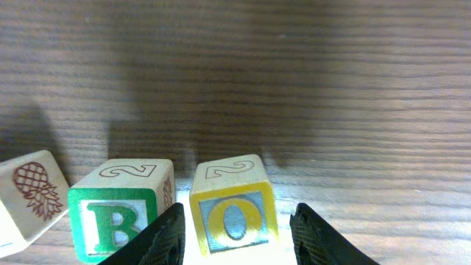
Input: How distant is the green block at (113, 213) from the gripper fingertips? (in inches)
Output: Around 1.7 in.
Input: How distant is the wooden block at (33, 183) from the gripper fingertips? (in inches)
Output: Around 3.2 in.
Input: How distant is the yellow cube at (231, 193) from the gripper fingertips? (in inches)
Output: Around 0.6 in.
